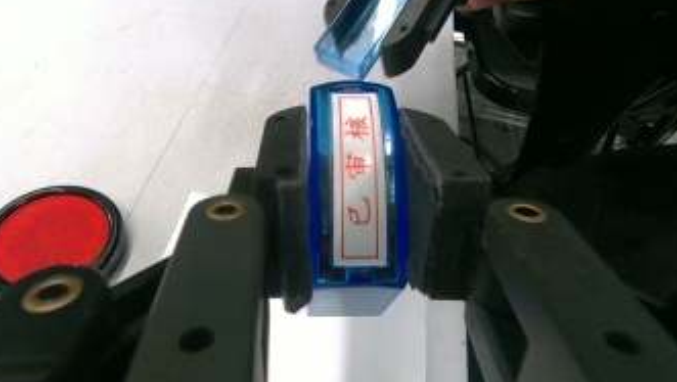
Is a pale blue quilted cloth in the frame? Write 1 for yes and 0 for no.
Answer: 0
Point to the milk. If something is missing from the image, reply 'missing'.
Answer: missing
Is a stamp visible? Write 1 for yes and 0 for no.
Answer: 1
